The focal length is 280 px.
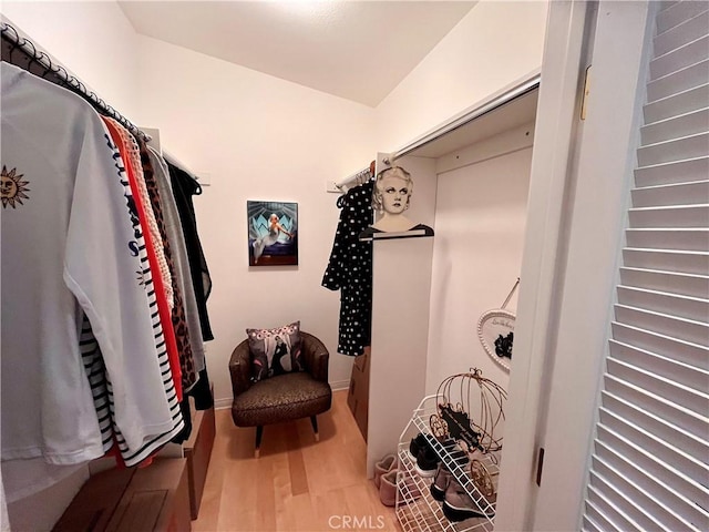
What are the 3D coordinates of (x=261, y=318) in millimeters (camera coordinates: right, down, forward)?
(-804, 457, 2475)

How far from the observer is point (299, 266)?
99.1 inches

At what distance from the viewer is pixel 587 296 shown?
0.52m

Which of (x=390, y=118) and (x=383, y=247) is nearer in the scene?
(x=383, y=247)

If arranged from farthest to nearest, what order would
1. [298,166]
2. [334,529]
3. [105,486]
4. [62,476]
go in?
[298,166] → [334,529] → [105,486] → [62,476]

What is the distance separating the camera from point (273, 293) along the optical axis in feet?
8.13

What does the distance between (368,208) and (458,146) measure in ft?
1.88

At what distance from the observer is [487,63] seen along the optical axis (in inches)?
51.6

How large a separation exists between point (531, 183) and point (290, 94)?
2267 mm

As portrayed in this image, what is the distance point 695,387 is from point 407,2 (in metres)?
1.75

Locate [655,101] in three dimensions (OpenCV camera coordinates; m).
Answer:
(0.47, -0.26, 0.44)

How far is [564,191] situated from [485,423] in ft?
3.99

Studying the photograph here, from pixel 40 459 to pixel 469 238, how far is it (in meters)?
1.54

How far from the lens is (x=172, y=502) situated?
1.12 metres

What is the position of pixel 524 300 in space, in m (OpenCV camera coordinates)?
(0.38, 0.08, 0.63)

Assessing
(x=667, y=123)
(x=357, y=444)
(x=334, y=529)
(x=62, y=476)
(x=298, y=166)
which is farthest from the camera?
(x=298, y=166)

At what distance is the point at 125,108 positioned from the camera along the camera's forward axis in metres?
1.76

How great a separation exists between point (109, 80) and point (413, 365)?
236cm

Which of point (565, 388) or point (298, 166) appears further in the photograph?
point (298, 166)

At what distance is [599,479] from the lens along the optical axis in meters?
0.50

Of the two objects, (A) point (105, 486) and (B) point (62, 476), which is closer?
(B) point (62, 476)

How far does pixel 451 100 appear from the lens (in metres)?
1.58

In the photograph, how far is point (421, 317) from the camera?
1.70m
